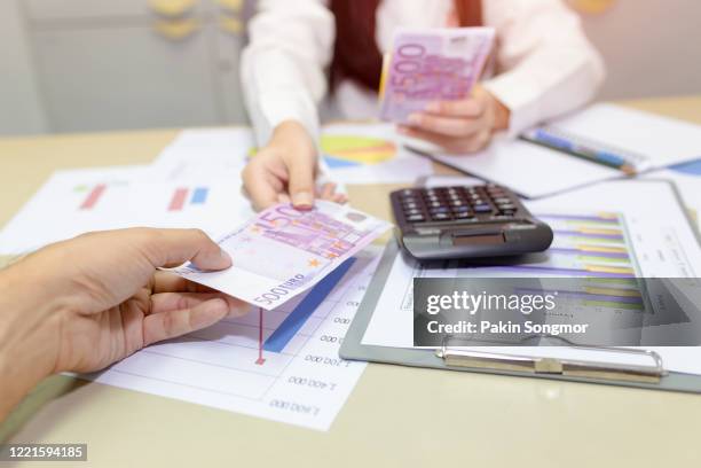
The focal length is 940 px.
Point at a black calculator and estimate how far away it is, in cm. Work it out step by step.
Location: (466, 223)
Edges: (394, 216), (551, 231)
Apparent size = sqrt((551 - 394)^2 + (231 - 216)^2) = 158 px
Real size: about 12.0 cm
Distance from the camera = focal length * real size / apparent size = 940 * 12.0 / 158 = 71.4 cm
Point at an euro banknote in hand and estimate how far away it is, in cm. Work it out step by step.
Location: (286, 251)
Edges: (188, 279), (385, 221)
Apparent size = sqrt((385 - 188)^2 + (279 - 221)^2) = 205 px
Real size: about 14.9 cm
Distance from the camera = focal length * real size / apparent size = 940 * 14.9 / 205 = 68.3 cm
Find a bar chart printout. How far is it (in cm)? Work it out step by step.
Location: (282, 367)
Edges: (87, 376), (344, 333)
Apparent size = sqrt((344 - 87)^2 + (376 - 333)^2) = 261 px
Real size: about 16.9 cm
Distance from the camera = focal length * real size / apparent size = 940 * 16.9 / 261 = 60.9 cm
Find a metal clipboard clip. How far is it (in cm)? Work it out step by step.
Location: (557, 364)
Edges: (435, 352), (664, 371)
Apparent size = sqrt((664 - 435)^2 + (371 - 352)^2) = 230 px
Real size: about 14.3 cm
Distance from the camera = focal length * real size / apparent size = 940 * 14.3 / 230 = 58.4 cm
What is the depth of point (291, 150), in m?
0.838
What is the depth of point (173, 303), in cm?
64.9
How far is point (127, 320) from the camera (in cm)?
62.7
